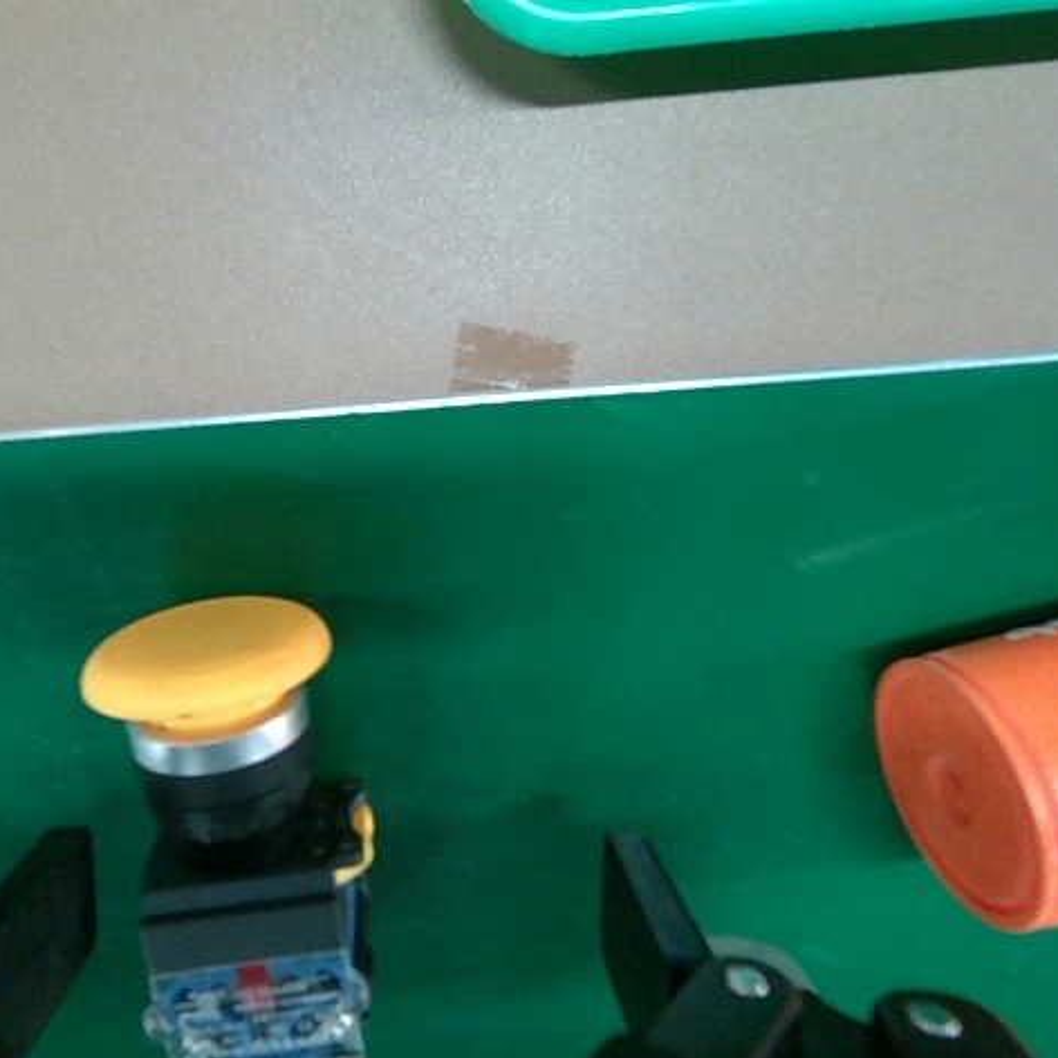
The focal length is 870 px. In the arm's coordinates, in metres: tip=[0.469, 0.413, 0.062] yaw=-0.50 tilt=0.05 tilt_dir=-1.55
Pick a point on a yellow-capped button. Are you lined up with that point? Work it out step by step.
Yellow-capped button: at (209, 673)
Spot straight below the gripper: (356, 857)
Offset right in the picture ≈ -0.022 m
Offset up in the picture ≈ 0.042 m
Picture right, in the arm's axes = (cos(yaw), sin(yaw)) = (cos(-0.50), sin(-0.50)) = (0.878, -0.479)
Picture up, in the arm's axes = (-sin(yaw), cos(yaw)) = (0.479, 0.878)
Move = offset right × picture right + offset up × picture up = -0.022 × (0.878, -0.479) + 0.042 × (0.479, 0.878) = (0.001, 0.047) m
Goal = tip + move = (0.469, 0.413) + (0.001, 0.047) = (0.470, 0.460) m
Distance to move = √(0.001² + 0.047²) = 0.047 m
Lined up (within 0.02 m)? 0.047 ≥ 0.02, so no
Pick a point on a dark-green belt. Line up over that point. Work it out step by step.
Dark-green belt: at (633, 583)
Spot straight below the gripper: (356, 857)
Offset right in the picture ≈ 0.051 m
Offset up in the picture ≈ 0.053 m
Picture right, in the arm's axes = (cos(yaw), sin(yaw)) = (cos(-0.50), sin(-0.50)) = (0.878, -0.479)
Picture up, in the arm's axes = (-sin(yaw), cos(yaw)) = (0.479, 0.878)
Move = offset right × picture right + offset up × picture up = 0.051 × (0.878, -0.479) + 0.053 × (0.479, 0.878) = (0.070, 0.022) m
Goal = tip + move = (0.469, 0.413) + (0.070, 0.022) = (0.539, 0.435) m
Distance to move = √(0.070² + 0.022²) = 0.073 m
Lined up to begin with (within 0.02 m)? 0.073 ≥ 0.02, so no
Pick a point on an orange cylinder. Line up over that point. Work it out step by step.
Orange cylinder: at (1014, 785)
Spot straight below the gripper: (356, 857)
Offset right in the picture ≈ 0.105 m
Offset up in the picture ≈ 0.024 m
Picture right, in the arm's axes = (cos(yaw), sin(yaw)) = (cos(-0.50), sin(-0.50)) = (0.878, -0.479)
Picture up, in the arm's axes = (-sin(yaw), cos(yaw)) = (0.479, 0.878)
Move = offset right × picture right + offset up × picture up = 0.105 × (0.878, -0.479) + 0.024 × (0.479, 0.878) = (0.104, -0.029) m
Goal = tip + move = (0.469, 0.413) + (0.104, -0.029) = (0.573, 0.384) m
Distance to move = √(0.104² + (-0.029)²) = 0.108 m
Lined up to begin with (within 0.02 m)? 0.108 ≥ 0.02, so no
